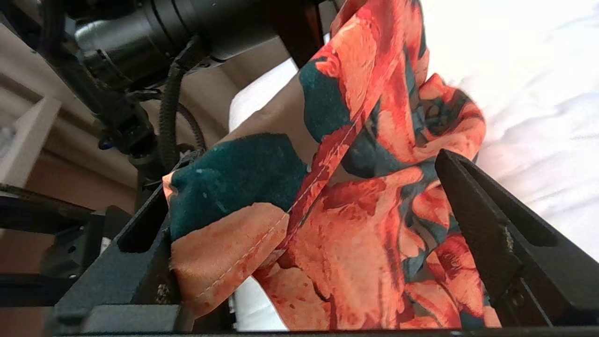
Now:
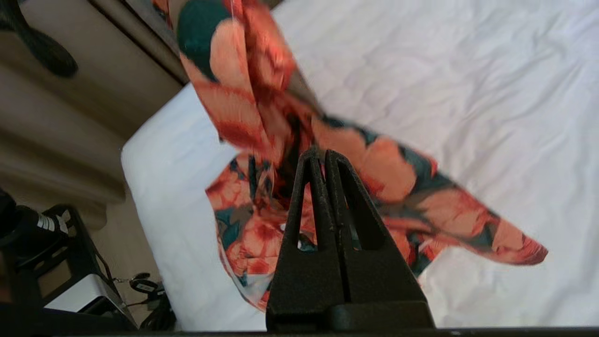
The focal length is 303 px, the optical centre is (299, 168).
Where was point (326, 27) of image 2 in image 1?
out of view
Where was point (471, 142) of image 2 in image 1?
out of view
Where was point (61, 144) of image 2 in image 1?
[191, 88]
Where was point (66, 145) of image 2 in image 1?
[195, 90]
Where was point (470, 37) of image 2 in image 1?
out of view
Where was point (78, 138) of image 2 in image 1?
[206, 85]
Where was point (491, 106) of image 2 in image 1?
out of view
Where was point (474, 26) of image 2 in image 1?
out of view
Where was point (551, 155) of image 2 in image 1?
out of view
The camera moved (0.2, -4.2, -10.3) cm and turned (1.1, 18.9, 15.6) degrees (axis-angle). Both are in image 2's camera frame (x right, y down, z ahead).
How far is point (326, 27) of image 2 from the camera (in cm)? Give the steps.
Match in image 1: out of view, so can't triangulate
Estimated depth ~ 72.6 cm
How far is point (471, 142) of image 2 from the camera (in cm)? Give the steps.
Match in image 1: out of view, so can't triangulate
Estimated depth ~ 50.7 cm
